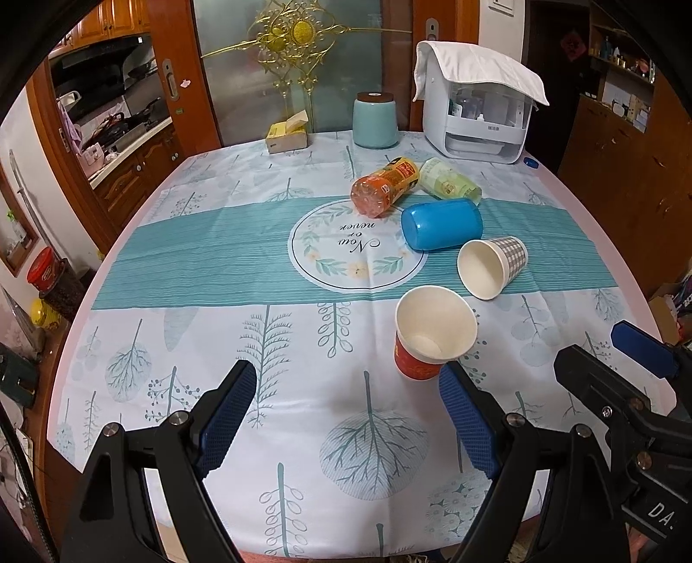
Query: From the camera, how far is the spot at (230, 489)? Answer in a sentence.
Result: It's 7.3in away.
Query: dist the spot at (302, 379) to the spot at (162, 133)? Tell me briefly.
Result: Looks like 77.9in.
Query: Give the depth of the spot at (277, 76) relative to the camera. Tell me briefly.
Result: Approximately 21.9in.
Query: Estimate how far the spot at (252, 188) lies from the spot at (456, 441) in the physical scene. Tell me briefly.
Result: Somewhere around 21.1in.
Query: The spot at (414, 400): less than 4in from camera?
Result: No
